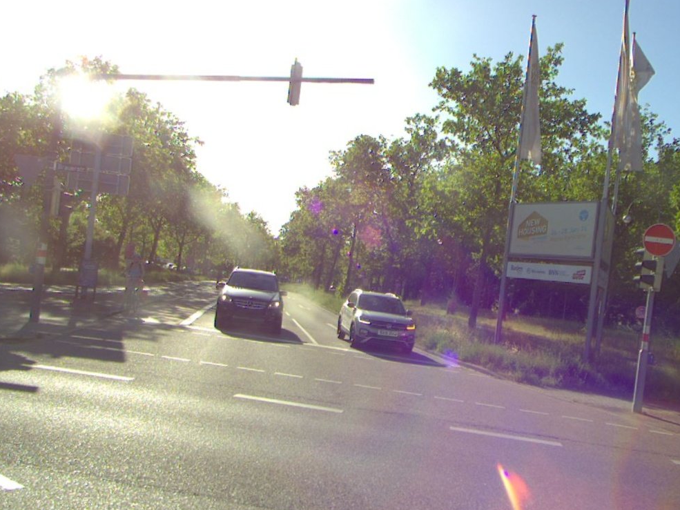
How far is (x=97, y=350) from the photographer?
12069mm

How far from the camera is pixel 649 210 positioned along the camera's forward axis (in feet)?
122

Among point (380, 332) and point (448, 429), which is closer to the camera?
point (448, 429)

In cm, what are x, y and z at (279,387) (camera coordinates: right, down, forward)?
(-91, 196, 1038)

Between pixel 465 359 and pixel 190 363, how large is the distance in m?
8.67

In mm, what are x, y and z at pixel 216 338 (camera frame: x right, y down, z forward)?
(-2949, 1945, 16469)

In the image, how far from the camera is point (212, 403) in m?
8.31

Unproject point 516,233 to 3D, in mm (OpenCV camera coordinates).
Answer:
(5296, -613, 20258)

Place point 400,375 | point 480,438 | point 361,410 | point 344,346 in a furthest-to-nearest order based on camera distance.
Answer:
point 344,346 → point 400,375 → point 361,410 → point 480,438

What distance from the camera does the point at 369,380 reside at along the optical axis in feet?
40.1

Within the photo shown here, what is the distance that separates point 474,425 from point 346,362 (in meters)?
5.99

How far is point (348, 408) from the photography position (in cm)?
913

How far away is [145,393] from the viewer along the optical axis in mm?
8450

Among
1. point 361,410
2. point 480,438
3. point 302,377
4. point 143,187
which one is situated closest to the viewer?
point 480,438

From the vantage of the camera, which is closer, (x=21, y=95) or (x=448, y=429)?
(x=448, y=429)

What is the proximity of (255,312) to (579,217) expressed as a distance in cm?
937

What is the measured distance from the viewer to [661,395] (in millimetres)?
14995

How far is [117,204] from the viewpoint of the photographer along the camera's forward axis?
163 feet

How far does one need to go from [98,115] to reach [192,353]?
2859 cm

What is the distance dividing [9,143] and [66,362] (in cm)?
2787

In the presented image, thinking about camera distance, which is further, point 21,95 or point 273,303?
point 21,95

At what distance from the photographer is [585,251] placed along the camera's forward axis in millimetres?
18175

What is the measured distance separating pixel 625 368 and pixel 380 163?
24.4 m
